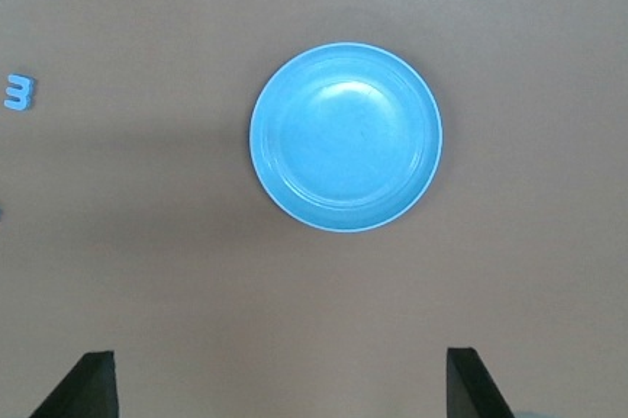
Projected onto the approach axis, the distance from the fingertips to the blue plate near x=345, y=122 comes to 44.0 centimetres.
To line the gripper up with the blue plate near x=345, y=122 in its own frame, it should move 4.5 centimetres right and 4.3 centimetres up.
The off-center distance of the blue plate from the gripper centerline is 4.5 centimetres right.
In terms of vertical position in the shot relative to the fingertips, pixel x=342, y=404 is further down.
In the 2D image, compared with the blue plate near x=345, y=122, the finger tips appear lower.
